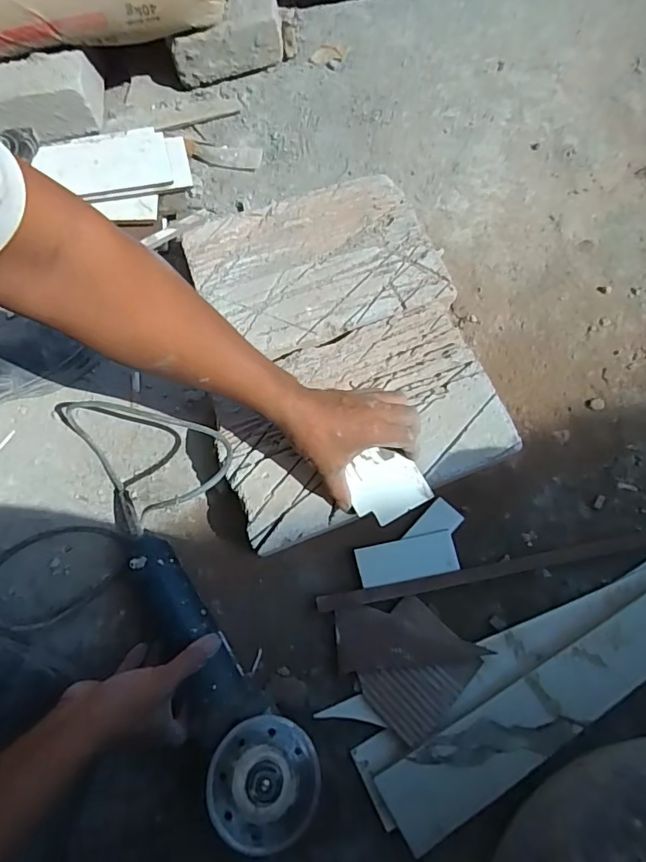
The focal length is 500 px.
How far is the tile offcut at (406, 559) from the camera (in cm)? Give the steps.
Endpoints: (357, 569), (455, 549)
Real span ~ 11.1 cm
Span in pixels = sqrt((455 - 357)**2 + (569 - 549)**2) = 100 px
Depth = focal length * real span / span in pixels = 500 * 11.1 / 100 = 55.5 cm
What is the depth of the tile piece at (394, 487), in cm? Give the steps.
Endpoints: (351, 508), (419, 469)
Real span ~ 7.8 cm
Span in pixels = sqrt((419 - 351)**2 + (508 - 469)**2) = 78 px
Depth = focal length * real span / span in pixels = 500 * 7.8 / 78 = 50.0 cm
